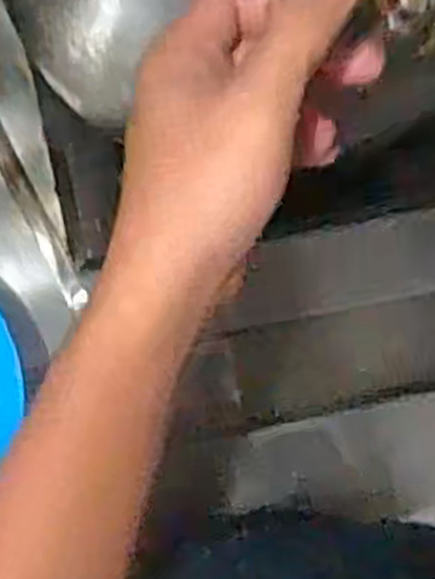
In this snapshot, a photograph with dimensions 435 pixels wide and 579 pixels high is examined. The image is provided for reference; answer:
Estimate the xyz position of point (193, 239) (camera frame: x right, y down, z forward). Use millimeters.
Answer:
(-8, -17, 330)

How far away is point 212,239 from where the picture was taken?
1.088 ft

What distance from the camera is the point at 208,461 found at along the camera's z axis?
688 millimetres

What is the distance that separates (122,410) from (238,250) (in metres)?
0.07

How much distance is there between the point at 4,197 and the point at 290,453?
0.916 ft

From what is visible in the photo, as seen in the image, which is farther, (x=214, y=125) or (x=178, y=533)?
(x=178, y=533)

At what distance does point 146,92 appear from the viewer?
1.149 feet

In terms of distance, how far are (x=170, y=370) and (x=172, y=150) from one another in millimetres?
81

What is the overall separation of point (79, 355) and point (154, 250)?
1.81 inches

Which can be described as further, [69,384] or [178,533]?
[178,533]

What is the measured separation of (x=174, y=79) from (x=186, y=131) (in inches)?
1.04

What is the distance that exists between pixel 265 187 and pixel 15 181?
0.41m

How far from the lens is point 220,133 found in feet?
1.06

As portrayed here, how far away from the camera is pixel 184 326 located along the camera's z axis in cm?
34.5

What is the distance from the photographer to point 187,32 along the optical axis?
14.19 inches

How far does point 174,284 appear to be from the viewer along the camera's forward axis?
1.091ft

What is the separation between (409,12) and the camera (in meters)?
0.34

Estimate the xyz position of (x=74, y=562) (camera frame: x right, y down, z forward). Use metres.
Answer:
(-0.057, 0.109, 0.373)

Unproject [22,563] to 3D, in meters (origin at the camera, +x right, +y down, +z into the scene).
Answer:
(-0.075, 0.106, 0.359)

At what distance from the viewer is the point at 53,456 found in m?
0.35
